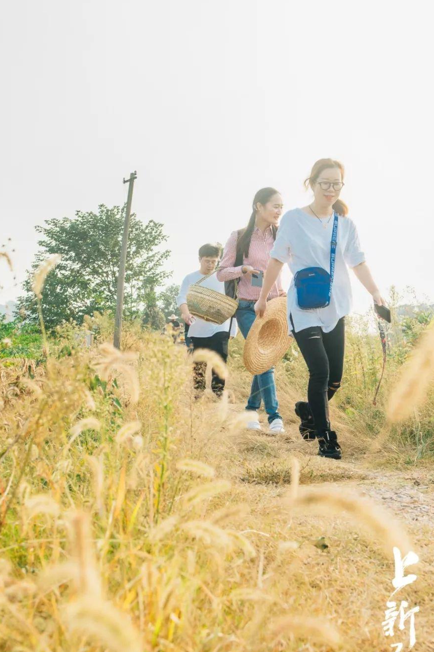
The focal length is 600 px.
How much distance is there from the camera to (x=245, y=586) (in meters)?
1.66

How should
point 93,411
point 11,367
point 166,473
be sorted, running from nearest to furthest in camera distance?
1. point 166,473
2. point 93,411
3. point 11,367

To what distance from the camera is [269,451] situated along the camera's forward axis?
13.7 ft

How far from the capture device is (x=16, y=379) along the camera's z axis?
4.07 meters

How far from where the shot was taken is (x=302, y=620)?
114cm

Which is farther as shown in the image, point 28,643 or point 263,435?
point 263,435

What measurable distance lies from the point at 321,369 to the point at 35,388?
237 centimetres

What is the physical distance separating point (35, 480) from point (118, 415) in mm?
1250

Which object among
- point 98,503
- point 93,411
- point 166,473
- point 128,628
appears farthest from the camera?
point 93,411

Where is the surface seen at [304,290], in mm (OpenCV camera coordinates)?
(590, -237, 4025)

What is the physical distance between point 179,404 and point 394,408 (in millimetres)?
1234

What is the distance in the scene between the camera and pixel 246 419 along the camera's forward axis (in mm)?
1969

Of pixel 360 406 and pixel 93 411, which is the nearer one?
pixel 93 411

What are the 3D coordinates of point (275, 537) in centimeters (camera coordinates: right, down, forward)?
(21, 76, 217)

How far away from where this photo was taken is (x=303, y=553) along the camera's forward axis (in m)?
2.10

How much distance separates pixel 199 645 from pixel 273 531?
1.04 metres

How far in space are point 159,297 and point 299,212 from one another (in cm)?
3660

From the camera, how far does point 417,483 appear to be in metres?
3.46

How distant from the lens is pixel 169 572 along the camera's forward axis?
51.0 inches

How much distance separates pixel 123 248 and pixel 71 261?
16.4 m

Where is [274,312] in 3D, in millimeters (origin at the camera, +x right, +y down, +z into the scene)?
(476, -115, 4958)

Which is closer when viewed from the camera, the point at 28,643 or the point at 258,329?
the point at 28,643

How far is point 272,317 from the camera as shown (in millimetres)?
4959
